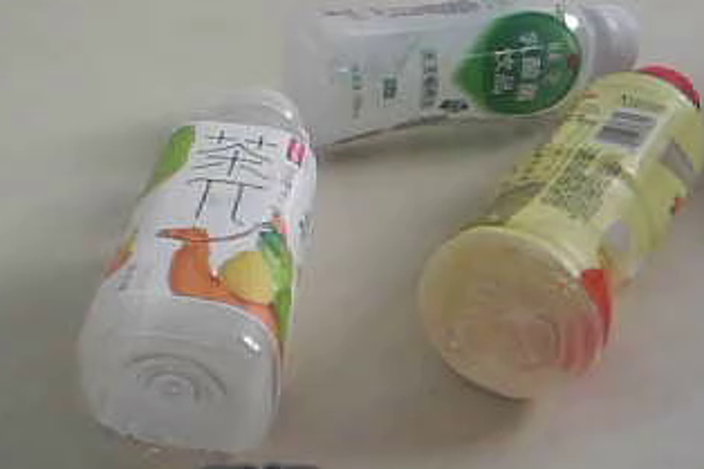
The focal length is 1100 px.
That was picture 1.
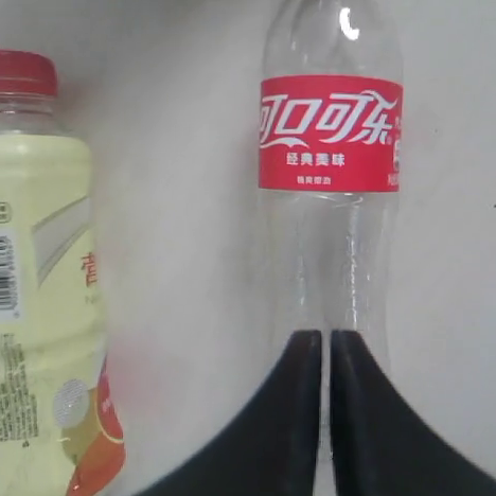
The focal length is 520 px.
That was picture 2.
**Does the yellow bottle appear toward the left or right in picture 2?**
left

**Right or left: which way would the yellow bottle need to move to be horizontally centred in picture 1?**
left

